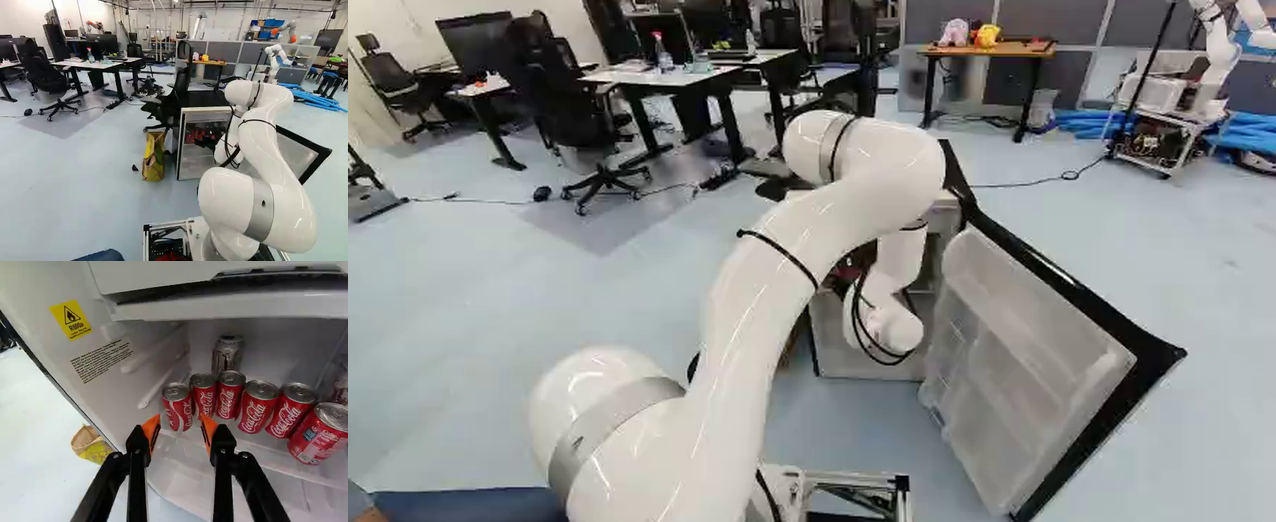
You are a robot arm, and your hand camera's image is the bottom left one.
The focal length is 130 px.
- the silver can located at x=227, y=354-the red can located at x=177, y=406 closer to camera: The red can.
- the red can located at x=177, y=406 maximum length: 4.3 inches.
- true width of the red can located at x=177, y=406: 2.1 inches.
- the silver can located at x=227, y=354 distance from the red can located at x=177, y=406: 6.4 inches.
